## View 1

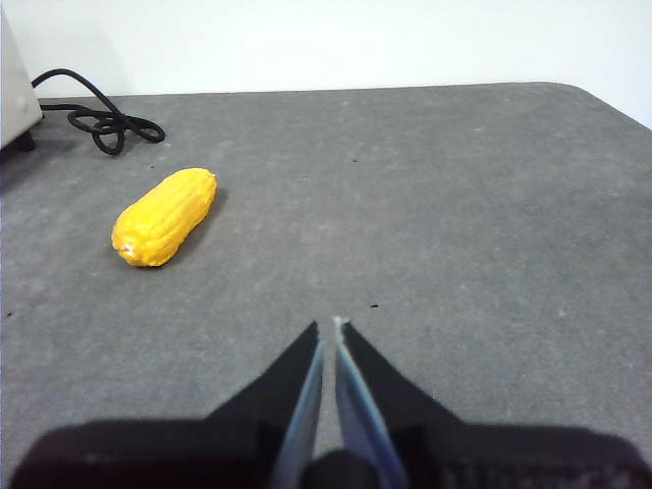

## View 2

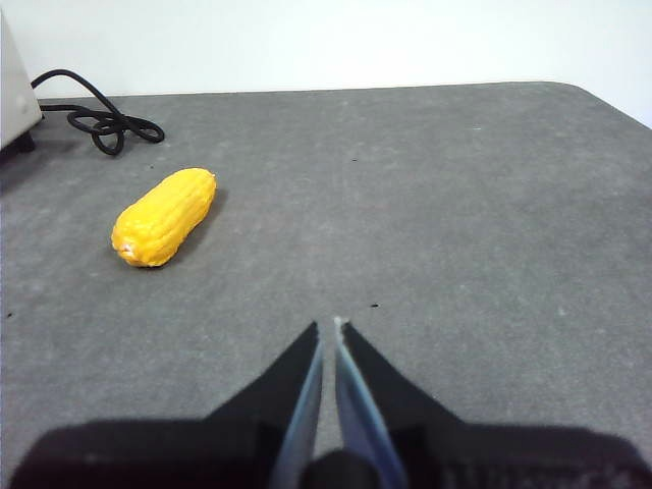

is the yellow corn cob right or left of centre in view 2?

left

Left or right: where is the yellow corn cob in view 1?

left

